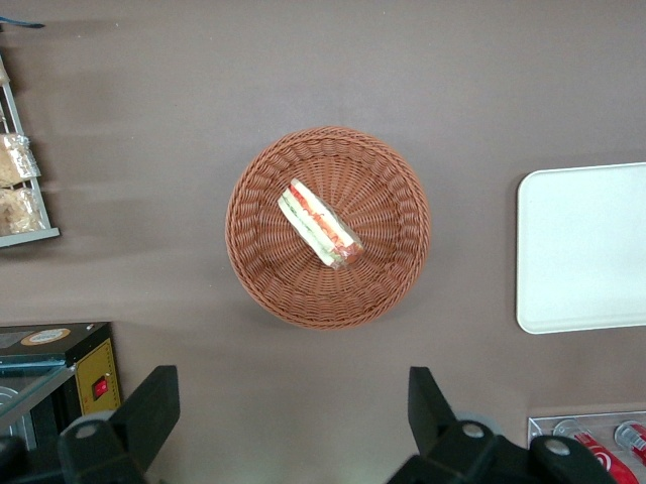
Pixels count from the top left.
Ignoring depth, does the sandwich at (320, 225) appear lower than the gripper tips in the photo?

No.

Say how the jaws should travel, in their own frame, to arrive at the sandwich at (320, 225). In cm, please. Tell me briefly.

0.7 cm right, 2.2 cm up and 35.6 cm forward to reach the sandwich at (320, 225).

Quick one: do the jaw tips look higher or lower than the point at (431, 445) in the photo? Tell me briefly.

In the photo, the jaw tips appear higher than the point at (431, 445).

